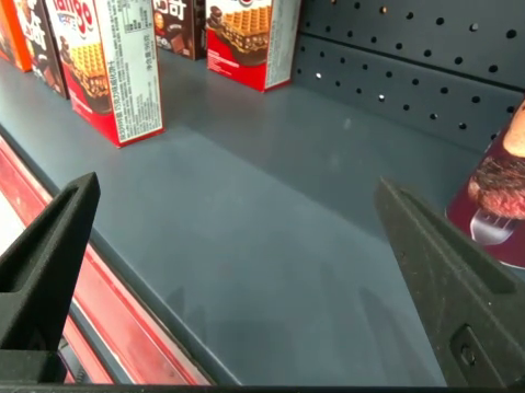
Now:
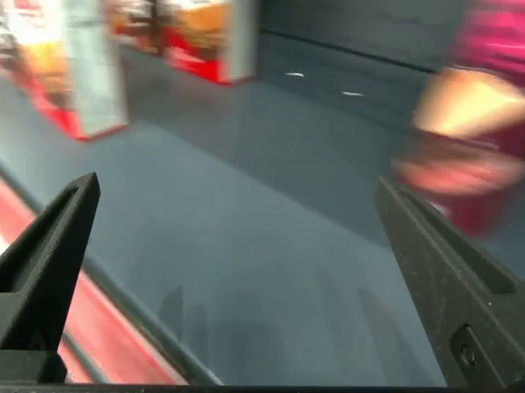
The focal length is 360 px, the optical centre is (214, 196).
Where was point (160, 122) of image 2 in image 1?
[196, 126]
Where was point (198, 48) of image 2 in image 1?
[238, 52]
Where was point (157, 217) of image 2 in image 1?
[196, 226]
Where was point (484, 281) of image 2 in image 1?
on the gripper
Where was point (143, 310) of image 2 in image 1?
[184, 324]
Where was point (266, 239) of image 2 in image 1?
[310, 253]
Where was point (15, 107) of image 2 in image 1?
[52, 109]
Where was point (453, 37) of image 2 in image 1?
[513, 44]
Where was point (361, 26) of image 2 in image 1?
[409, 31]
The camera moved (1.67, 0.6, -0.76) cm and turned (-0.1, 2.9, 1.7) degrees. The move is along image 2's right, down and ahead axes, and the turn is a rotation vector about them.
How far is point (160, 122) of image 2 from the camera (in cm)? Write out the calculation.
Match in image 1: (196, 126)
Lens distortion: small
Corrected for the turn = (196, 126) rotated by (0.1, -2.9, -1.7) degrees = (176, 126)
Parallax in x = 176 - 160 = 16 px
Pixels from centre = 176 - 214 = -38 px
Depth = (focal length * move right - pixels from centre * move ahead) / parallax = (360 * 1.67 - (-38) * (-0.76)) / 16 = (601.2 - 28.88) / 16 = 572.32 / 16 = 35.8 cm
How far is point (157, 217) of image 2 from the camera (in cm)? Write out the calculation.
Match in image 1: (196, 226)
Lens distortion: small
Corrected for the turn = (196, 226) rotated by (0.1, -2.9, -1.7) degrees = (179, 226)
Parallax in x = 179 - 157 = 22 px
Pixels from centre = 179 - 214 = -35 px
Depth = (focal length * move right - pixels from centre * move ahead) / parallax = (360 * 1.67 - (-35) * (-0.76)) / 22 = (601.2 - 26.6) / 22 = 574.6 / 22 = 26.1 cm
